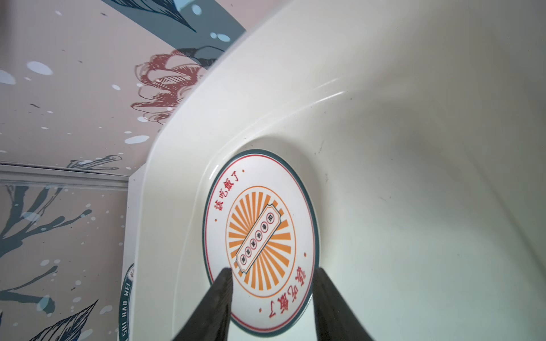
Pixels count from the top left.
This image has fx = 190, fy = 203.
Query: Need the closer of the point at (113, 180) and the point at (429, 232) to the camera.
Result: the point at (429, 232)
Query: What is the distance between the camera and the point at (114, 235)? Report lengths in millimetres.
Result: approximately 599mm
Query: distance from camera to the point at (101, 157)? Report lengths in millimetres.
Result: approximately 506mm
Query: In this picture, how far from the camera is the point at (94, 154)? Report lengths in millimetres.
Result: approximately 487mm
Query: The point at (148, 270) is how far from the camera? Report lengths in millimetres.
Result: approximately 228mm
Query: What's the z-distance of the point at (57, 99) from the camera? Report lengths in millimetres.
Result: approximately 317mm
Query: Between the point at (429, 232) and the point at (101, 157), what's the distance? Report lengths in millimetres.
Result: approximately 676mm
